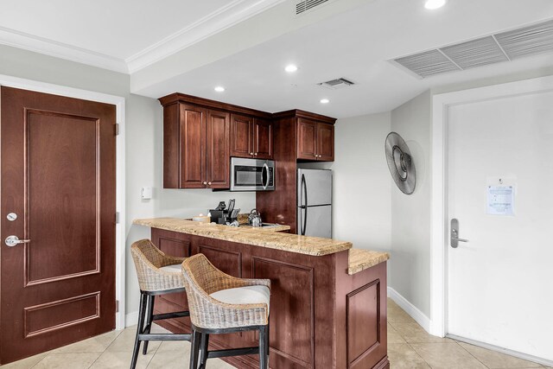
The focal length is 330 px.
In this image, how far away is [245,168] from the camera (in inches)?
161

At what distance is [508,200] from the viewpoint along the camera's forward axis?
2.79 metres

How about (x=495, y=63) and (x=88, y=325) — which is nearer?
(x=495, y=63)

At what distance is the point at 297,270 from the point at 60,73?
2651 millimetres

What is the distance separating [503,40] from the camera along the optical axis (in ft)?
6.93

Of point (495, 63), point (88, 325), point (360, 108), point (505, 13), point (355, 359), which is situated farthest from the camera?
point (360, 108)

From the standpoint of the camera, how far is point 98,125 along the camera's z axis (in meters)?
3.12

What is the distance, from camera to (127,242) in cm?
330

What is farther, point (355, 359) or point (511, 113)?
point (511, 113)

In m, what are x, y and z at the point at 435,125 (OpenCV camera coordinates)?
(1.48, -0.55, 3.10)

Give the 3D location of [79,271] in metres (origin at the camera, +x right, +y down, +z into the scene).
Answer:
(-1.78, 0.79, 3.02)

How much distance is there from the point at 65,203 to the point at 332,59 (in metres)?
2.55

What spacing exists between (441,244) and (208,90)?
8.71ft

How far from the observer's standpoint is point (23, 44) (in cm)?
269

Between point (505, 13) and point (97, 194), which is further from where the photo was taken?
point (97, 194)

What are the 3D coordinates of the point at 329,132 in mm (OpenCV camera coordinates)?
(743, -725, 4656)

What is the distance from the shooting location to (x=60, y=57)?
289cm

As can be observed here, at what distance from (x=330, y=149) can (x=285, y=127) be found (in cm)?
77

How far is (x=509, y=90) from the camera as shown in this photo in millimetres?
2713

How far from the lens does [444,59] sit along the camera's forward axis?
96.0 inches

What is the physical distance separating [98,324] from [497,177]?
383cm

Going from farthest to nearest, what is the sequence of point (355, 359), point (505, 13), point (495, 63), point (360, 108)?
point (360, 108) > point (495, 63) > point (355, 359) > point (505, 13)

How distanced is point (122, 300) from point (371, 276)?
2422 mm
